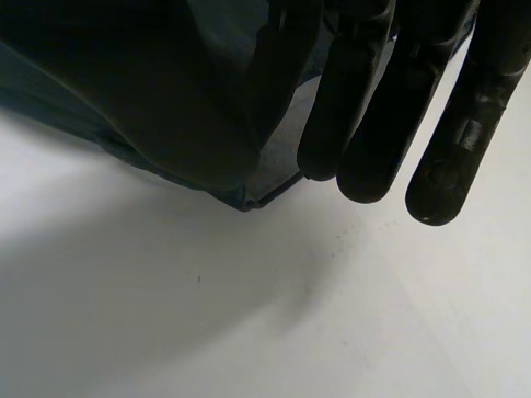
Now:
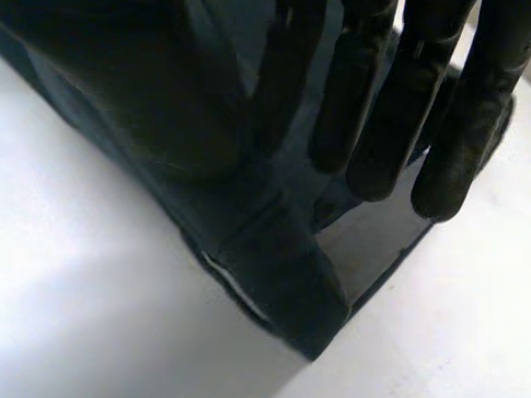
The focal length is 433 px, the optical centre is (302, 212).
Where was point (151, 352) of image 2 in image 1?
[108, 167]
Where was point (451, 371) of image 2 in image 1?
[396, 230]
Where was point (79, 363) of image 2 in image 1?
[35, 165]
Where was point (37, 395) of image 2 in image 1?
out of view
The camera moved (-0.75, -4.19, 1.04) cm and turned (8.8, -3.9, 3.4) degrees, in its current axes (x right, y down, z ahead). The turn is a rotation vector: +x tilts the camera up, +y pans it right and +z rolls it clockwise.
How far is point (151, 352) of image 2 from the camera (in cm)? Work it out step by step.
In image 1: (108, 167)
Lens distortion: small
With the camera's turn undone = (108, 167) rotated by (-8.8, 3.9, -3.4) degrees = (142, 244)
Shift in y = 244 - 352 = -108 px
Pixels from centre = 244 - 212 = 32 px
Depth = (focal length × move down - pixels from centre × move ahead) / shift = (433 × (-4.19) - 32 × 1.04) / (-108) = (-1814.27 - 33.28) / (-108) = -1847.55 / (-108) = 17.1 cm
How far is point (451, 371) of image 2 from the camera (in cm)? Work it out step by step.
In image 1: (396, 230)
Lens distortion: small
With the camera's turn undone = (396, 230) rotated by (-8.8, 3.9, -3.4) degrees = (432, 292)
Shift in y = 292 - 371 = -79 px
Pixels from centre = 292 - 212 = 80 px
Depth = (focal length × move down - pixels from centre × move ahead) / shift = (433 × (-4.19) - 80 × 1.04) / (-79) = (-1814.27 - 83.2) / (-79) = -1897.47 / (-79) = 24.0 cm
